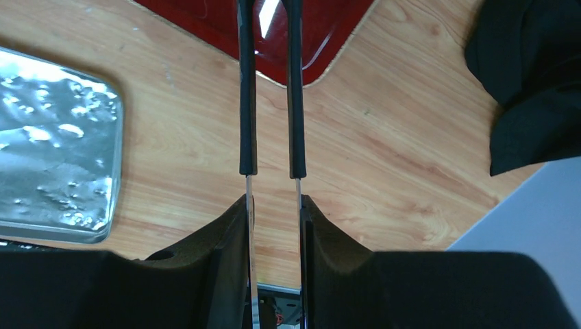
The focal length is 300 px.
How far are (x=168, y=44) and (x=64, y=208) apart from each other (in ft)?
0.647

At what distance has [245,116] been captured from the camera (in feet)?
0.409

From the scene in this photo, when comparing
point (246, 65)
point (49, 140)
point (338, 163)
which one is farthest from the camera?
point (338, 163)

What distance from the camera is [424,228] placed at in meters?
0.410

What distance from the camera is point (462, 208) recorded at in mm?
399

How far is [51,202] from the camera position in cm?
27.9

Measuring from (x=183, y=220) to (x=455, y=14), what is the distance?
328 millimetres

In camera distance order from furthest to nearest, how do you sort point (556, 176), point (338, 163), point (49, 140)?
point (556, 176), point (338, 163), point (49, 140)

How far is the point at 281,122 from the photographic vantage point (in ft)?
0.903

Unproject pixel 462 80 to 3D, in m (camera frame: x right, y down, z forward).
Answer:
(0.168, -0.079, 0.282)

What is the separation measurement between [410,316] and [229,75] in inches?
9.34

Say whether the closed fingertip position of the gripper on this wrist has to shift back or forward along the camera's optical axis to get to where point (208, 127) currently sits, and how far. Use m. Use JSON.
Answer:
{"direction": "forward", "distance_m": 0.117}

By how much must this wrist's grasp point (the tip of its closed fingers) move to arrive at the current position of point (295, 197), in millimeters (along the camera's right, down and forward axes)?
(15, 20, 184)

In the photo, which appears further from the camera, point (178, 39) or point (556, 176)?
point (556, 176)

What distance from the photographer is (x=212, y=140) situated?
0.901ft

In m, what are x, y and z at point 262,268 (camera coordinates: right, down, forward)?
(-0.035, 0.144, 0.401)

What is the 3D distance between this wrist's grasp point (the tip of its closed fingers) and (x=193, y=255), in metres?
0.077

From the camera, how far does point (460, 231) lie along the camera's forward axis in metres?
0.431

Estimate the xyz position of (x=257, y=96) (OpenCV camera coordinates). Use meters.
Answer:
(-0.026, -0.058, 0.257)

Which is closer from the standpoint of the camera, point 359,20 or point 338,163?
point 359,20

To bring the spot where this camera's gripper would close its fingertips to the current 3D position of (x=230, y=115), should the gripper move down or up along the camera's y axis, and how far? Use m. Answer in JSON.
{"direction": "up", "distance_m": 0.062}

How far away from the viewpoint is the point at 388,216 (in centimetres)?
38.1

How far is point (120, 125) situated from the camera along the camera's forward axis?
246mm

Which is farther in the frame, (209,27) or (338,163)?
(338,163)

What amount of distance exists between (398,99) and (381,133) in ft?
0.123

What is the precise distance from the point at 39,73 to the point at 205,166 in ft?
0.474

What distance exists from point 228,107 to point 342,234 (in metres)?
0.193
